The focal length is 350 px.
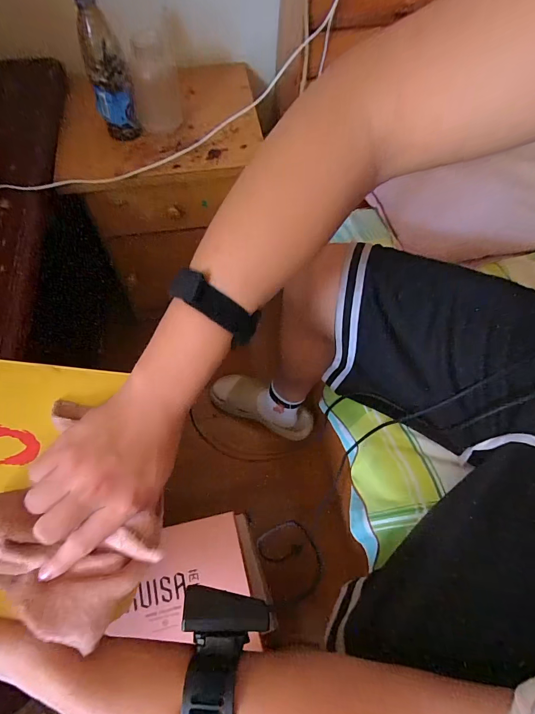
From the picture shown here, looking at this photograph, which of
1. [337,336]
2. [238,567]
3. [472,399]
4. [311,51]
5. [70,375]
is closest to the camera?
[70,375]

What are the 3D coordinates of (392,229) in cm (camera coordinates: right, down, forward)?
(20.1, -20.0, 62.3)

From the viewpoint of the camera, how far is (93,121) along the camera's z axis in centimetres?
70.6

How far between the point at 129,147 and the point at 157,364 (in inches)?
24.77

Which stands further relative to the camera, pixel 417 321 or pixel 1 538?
pixel 417 321

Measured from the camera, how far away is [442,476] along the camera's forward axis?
0.460 metres

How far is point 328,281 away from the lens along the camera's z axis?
0.475 metres

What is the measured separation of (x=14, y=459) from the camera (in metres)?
0.286

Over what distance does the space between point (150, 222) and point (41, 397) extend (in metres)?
0.555

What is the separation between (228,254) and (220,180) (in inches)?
21.28

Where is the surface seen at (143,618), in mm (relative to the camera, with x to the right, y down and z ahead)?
(-205, 434, 505)

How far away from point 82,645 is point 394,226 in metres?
0.669

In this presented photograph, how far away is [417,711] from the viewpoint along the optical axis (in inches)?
7.92

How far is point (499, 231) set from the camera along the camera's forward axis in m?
0.628

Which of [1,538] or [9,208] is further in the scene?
[9,208]

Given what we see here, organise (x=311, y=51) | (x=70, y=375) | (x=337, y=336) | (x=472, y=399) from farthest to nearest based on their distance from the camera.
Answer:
(x=311, y=51) → (x=337, y=336) → (x=472, y=399) → (x=70, y=375)

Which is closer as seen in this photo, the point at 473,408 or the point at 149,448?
the point at 149,448

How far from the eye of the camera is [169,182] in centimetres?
69.9

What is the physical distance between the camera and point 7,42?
77.1 centimetres

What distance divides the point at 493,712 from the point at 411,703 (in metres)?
0.046

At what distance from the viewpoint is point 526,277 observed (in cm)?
64.3

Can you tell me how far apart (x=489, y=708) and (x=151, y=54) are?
3.048 ft

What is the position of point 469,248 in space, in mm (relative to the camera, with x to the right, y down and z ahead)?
(331, -171, 636)
